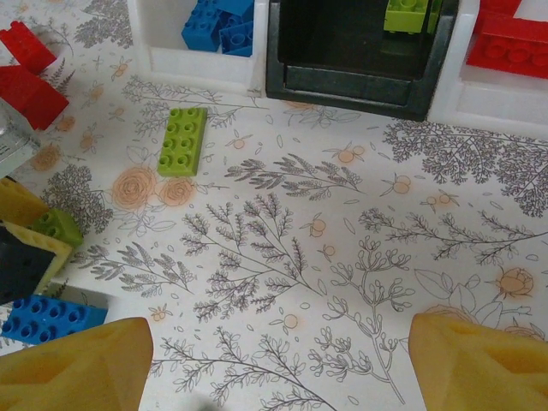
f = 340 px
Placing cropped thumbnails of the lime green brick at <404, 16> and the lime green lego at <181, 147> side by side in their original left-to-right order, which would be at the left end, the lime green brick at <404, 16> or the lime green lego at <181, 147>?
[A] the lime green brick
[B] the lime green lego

B

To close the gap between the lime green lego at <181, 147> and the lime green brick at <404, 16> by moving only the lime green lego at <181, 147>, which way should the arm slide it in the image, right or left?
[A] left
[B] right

B

